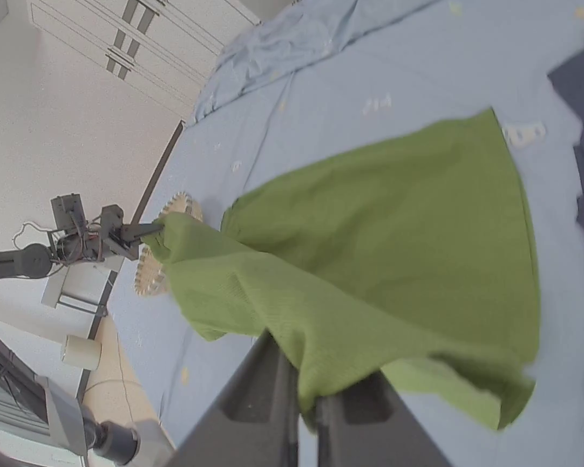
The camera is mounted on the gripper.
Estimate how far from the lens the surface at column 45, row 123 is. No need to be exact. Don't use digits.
one hundred ninety-six centimetres
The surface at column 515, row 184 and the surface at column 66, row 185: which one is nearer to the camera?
the surface at column 515, row 184
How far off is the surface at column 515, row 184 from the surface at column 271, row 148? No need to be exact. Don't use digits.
forty-seven centimetres
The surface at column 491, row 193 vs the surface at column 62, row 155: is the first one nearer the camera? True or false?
true
